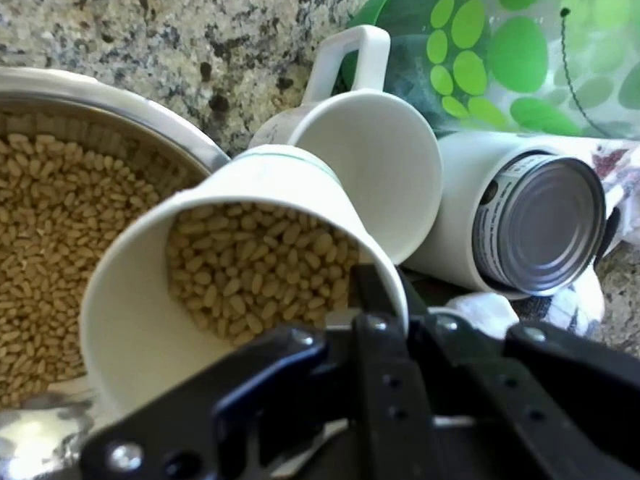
Depth estimate for the metal can seen at column 550, row 219, please. -> It's 28.9 cm away.
How far is the white mug seen at column 369, row 169 to the cup seen at column 137, row 321? -> Looks like 18.5 cm.
Tell me if the white mug seen at column 369, row 169 is beyond 20 cm from the camera. (yes/no) -> Yes.
What's the depth of the surface at column 543, row 392 in this frame? -> I'd estimate 9.7 cm.
Please report the distance between the lens and the surface at column 452, row 339. -> Around 12.3 cm.
Which is nearer to us in this shot, the surface at column 333, row 258 or the cup seen at column 137, row 321? -> It's the cup seen at column 137, row 321.
Farther one, the surface at column 128, row 368 or the surface at column 87, row 216? -> Looks like the surface at column 87, row 216.
Work out how far the surface at column 534, row 20 is from the camera's viewpoint. -> The camera is 20.4 cm from the surface at column 534, row 20.
